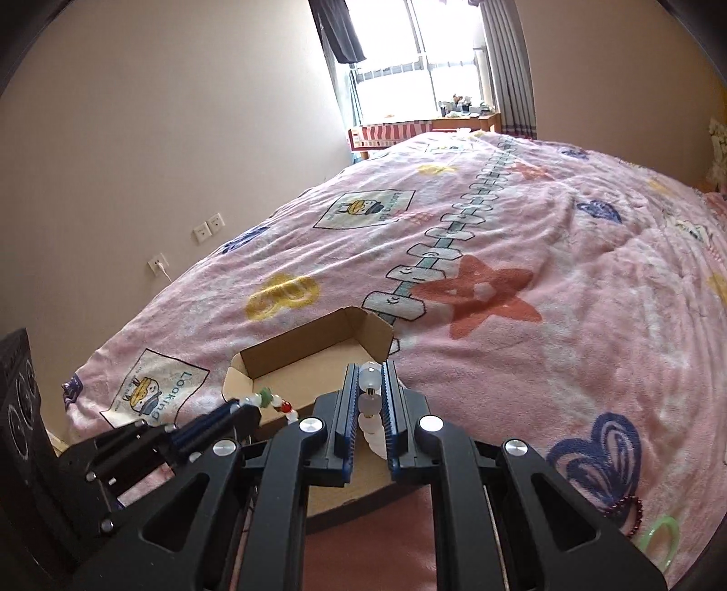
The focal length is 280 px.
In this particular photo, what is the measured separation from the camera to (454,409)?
24.0cm

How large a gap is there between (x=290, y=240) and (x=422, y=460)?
0.546 m

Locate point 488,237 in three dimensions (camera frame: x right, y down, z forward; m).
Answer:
(0.202, -0.103, 0.425)

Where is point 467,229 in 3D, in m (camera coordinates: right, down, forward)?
(0.177, -0.123, 0.458)

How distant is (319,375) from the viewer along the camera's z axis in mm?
276

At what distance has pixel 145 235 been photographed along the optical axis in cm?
102.3

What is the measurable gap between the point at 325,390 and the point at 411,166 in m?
0.724

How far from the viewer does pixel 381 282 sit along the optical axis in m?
0.395

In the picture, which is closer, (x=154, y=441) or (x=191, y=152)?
(x=154, y=441)

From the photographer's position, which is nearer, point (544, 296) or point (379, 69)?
point (544, 296)

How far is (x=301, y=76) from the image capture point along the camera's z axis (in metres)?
1.359

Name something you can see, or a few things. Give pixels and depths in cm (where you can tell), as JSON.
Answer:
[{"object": "green bangle", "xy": [661, 537]}, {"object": "dark red bracelet", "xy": [632, 509]}, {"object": "box", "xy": [314, 350], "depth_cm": 31.5}]

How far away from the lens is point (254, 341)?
0.353m

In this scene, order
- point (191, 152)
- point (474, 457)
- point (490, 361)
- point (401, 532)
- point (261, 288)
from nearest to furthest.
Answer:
point (474, 457)
point (401, 532)
point (490, 361)
point (261, 288)
point (191, 152)

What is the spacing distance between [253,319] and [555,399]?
15.59 inches

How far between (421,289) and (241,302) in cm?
28.5

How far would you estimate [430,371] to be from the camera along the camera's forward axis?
276mm

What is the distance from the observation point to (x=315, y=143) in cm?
166.8
